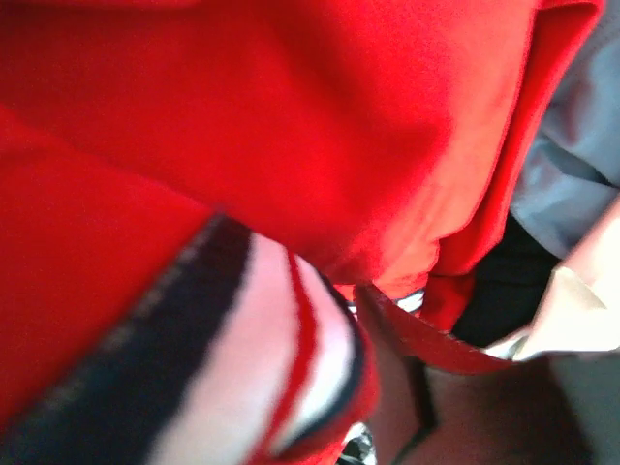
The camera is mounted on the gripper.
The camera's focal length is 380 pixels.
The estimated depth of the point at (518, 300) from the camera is 26.3cm.
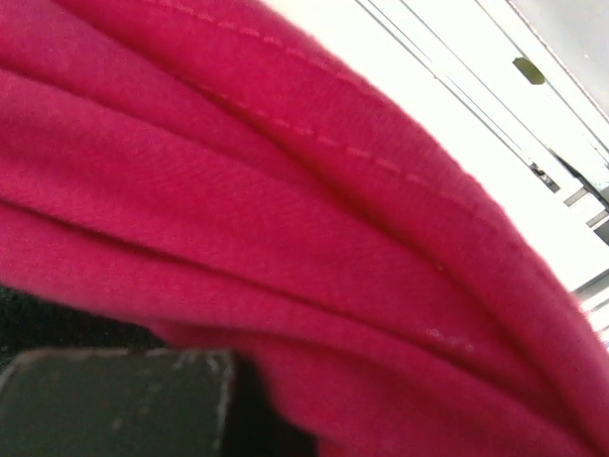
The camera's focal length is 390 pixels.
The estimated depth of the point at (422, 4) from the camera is 22.7cm.
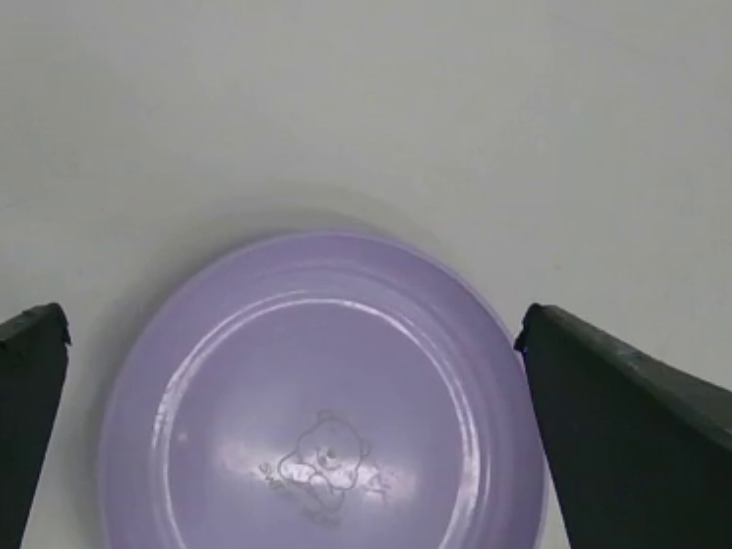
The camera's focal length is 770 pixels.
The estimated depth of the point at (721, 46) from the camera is 46.9cm.
